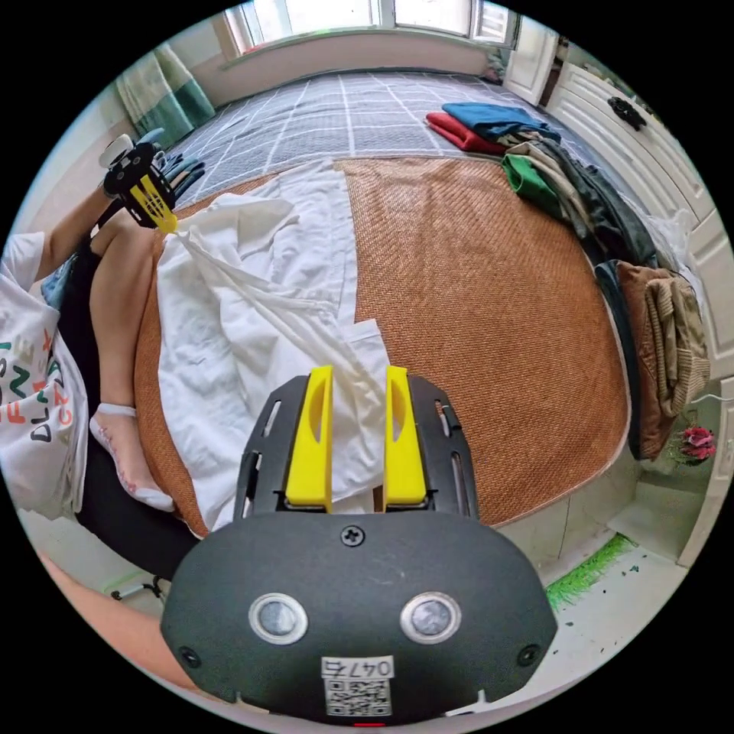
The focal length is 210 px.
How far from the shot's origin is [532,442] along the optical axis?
201 mm

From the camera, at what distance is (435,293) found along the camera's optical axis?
0.758 feet

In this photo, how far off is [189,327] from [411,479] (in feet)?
1.02

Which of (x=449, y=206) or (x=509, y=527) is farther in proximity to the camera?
(x=449, y=206)

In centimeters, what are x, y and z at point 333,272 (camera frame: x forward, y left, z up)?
(23.0, 4.1, 11.5)

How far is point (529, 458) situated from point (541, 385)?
0.09 meters

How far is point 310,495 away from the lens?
5.9 centimetres

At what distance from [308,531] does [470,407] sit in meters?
0.21

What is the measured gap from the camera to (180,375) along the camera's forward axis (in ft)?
0.69

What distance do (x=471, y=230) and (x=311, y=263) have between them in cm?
22.3

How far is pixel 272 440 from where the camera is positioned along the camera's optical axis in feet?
0.24

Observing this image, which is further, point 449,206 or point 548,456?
point 449,206

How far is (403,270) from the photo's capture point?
0.23 metres

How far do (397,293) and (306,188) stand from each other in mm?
249

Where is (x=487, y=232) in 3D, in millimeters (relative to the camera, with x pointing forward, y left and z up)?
(241, -168, 199)

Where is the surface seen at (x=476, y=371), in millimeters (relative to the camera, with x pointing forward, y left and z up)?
(216, -116, 1)

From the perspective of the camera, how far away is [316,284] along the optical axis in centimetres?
22.4

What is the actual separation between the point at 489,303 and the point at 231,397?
1.048 feet

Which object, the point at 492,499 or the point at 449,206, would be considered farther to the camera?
the point at 449,206

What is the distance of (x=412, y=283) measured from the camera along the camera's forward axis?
9.15 inches

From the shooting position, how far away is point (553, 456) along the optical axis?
0.20 meters
